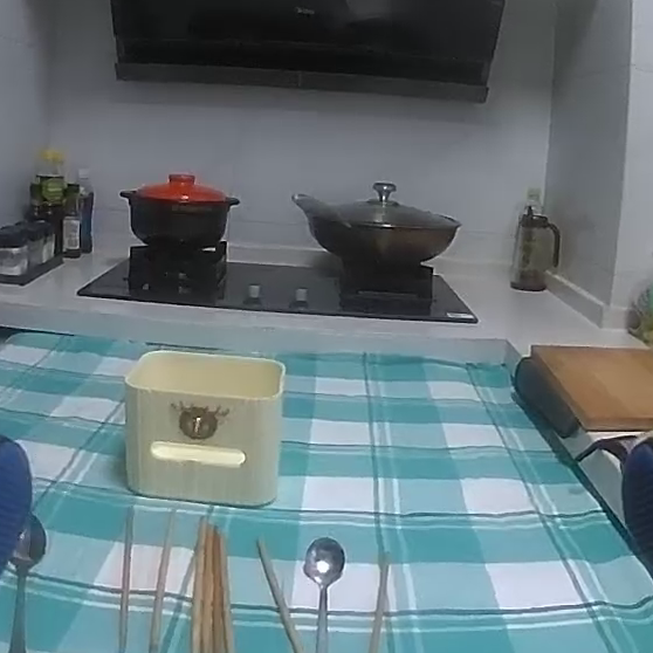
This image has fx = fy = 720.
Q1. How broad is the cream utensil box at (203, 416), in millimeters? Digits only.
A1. 156

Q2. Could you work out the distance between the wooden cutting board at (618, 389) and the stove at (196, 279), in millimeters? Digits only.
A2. 869

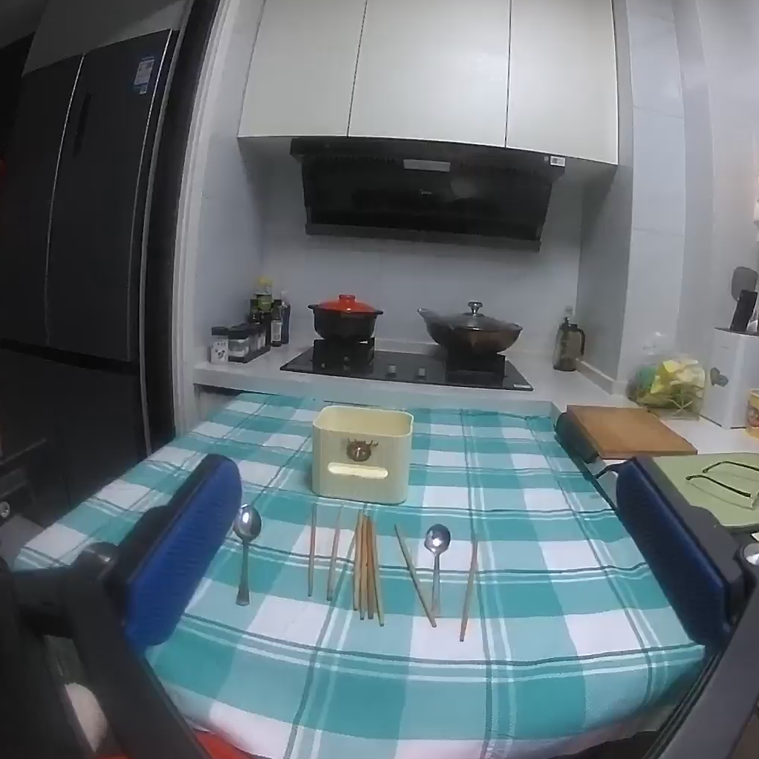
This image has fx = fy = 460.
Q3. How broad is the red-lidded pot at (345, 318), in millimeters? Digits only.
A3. 200

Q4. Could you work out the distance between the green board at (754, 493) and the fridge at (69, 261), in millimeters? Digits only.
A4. 1821

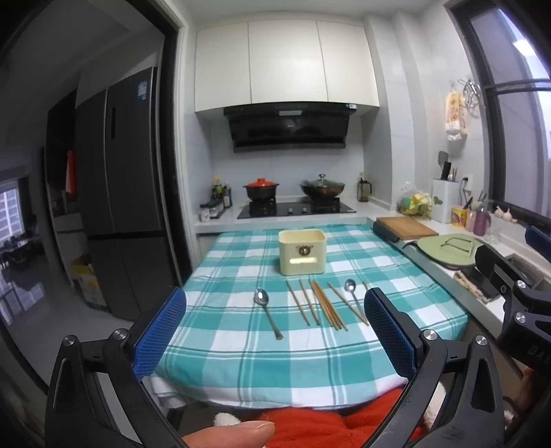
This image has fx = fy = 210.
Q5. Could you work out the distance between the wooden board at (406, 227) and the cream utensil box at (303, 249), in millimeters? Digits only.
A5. 560

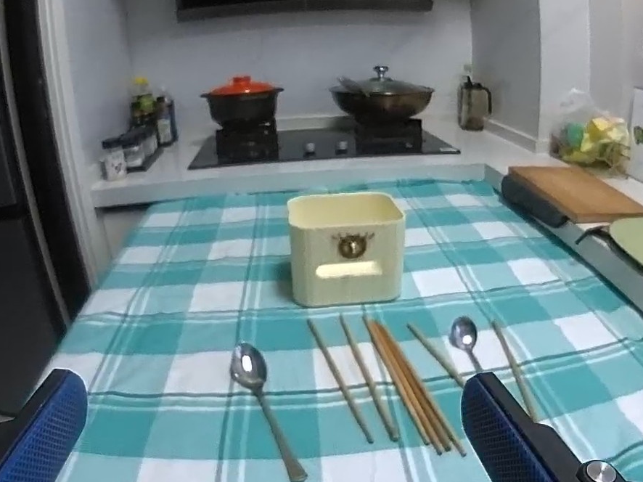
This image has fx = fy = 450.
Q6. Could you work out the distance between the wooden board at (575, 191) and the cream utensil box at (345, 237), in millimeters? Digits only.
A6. 566

